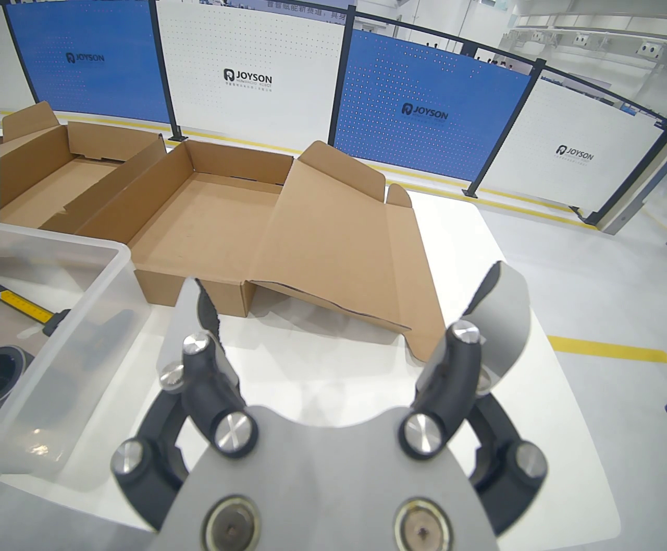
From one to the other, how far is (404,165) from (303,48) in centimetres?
127.8

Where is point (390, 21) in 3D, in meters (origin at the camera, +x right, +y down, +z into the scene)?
(0.430, -1.833, 1.768)

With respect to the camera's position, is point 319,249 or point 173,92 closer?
point 319,249

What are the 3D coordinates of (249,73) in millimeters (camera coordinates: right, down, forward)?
(-677, -1553, 1955)

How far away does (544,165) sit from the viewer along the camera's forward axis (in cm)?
215.9

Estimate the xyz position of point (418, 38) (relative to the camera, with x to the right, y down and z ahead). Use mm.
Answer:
(663, -1750, 1827)

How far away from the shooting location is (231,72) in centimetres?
195.0

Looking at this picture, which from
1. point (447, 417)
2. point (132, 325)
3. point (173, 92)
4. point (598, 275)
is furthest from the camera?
point (173, 92)

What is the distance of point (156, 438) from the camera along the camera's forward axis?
0.068 m

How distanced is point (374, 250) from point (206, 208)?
0.991 ft

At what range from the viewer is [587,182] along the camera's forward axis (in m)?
2.198

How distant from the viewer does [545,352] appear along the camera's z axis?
341 millimetres

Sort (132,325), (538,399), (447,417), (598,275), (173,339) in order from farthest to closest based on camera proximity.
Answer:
(598,275) > (538,399) > (132,325) > (173,339) > (447,417)

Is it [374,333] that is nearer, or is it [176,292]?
[176,292]

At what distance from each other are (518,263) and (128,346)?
2093mm

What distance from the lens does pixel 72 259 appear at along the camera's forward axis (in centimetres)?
24.6

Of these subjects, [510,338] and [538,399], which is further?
[538,399]

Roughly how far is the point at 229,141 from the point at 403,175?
5.572 feet

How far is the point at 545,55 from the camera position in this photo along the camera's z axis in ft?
7.441

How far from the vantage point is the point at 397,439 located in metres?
0.057

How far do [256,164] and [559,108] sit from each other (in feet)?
8.501

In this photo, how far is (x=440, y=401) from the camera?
66 millimetres

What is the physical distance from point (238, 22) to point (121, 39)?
1.008 m
